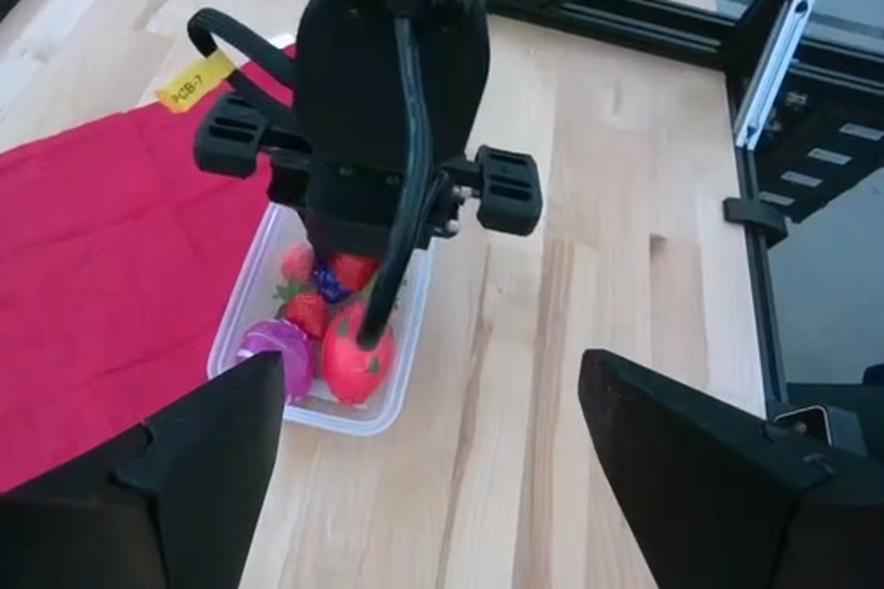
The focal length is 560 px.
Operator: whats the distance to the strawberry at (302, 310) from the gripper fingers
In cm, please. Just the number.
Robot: 28.6
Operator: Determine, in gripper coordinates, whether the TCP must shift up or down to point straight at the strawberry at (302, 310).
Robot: down
